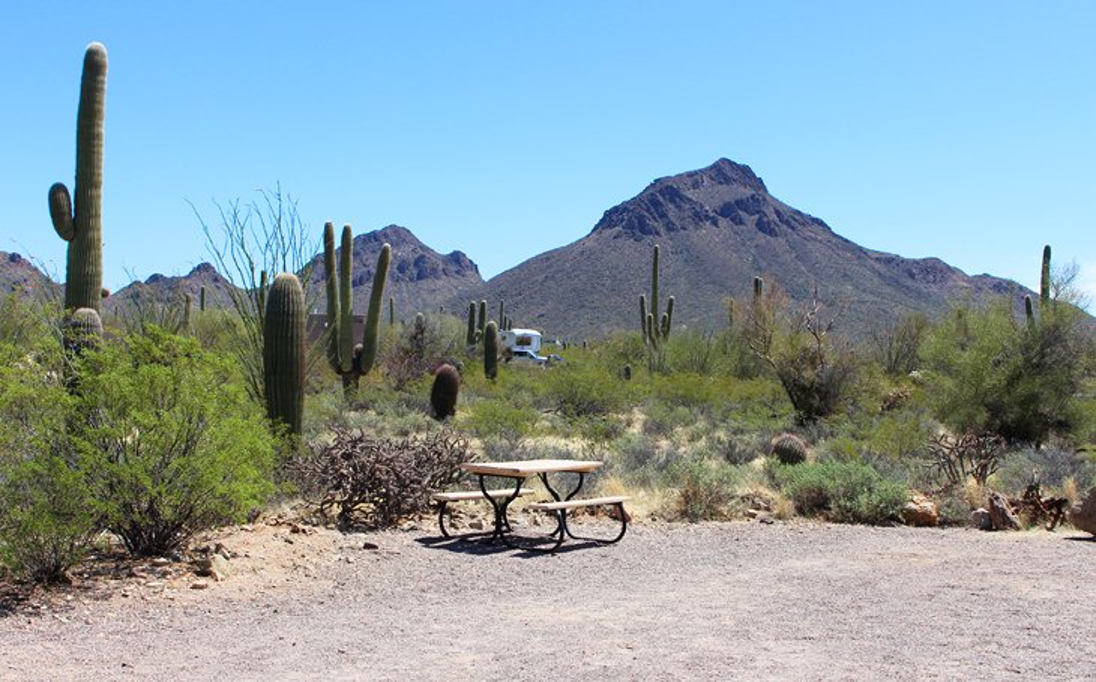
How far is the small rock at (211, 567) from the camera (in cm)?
904.7
